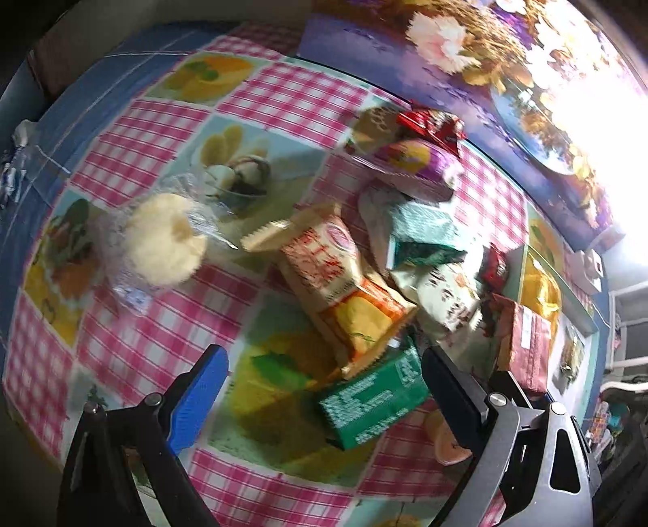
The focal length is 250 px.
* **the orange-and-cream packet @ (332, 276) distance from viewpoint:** 5.2 inches.
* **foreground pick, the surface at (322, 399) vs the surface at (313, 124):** The surface at (322, 399).
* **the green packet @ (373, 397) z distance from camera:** 5.2 inches.
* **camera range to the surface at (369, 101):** 8.6 inches.
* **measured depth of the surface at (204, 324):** 5.7 inches.
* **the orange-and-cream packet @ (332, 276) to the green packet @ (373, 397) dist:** 2.9 inches.
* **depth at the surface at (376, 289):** 5.6 inches.
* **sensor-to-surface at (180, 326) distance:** 5.6 inches.
